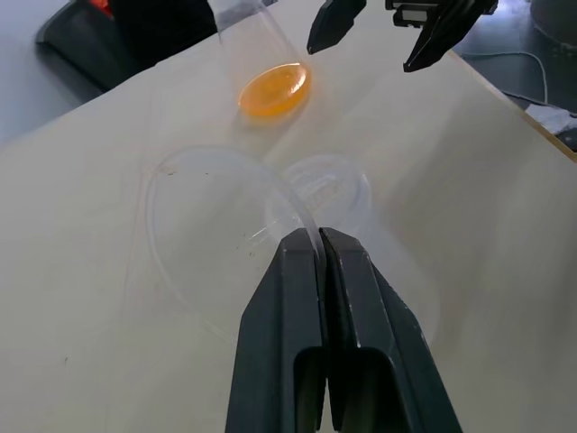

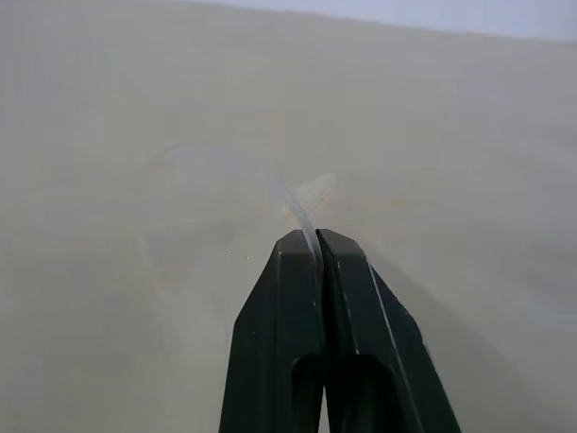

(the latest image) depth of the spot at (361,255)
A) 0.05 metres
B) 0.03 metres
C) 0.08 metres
C
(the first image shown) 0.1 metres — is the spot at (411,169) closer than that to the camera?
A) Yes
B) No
B
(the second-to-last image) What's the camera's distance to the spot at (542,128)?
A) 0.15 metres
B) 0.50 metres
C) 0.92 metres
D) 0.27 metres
D
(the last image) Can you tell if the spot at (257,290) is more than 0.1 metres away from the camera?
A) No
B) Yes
A
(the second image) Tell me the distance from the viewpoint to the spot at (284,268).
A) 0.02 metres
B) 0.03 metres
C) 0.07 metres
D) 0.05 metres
C
